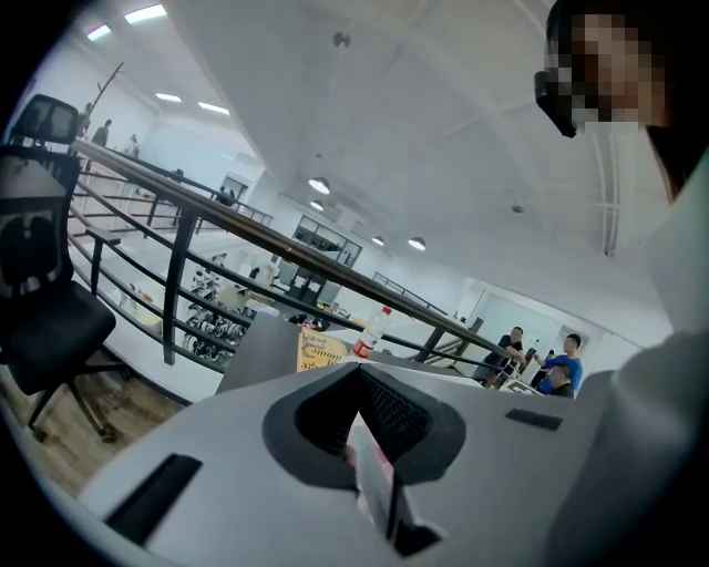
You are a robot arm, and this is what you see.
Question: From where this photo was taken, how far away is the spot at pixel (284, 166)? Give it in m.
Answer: 4.118 m

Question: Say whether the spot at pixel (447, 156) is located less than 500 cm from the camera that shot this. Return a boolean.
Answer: true

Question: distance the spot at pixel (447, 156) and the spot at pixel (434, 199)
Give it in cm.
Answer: 136.9 cm

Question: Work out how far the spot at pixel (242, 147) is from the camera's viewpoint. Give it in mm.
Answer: 3415 mm

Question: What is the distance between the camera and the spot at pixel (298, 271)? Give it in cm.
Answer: 785.0 cm

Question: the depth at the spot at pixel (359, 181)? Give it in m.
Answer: 4.485 m

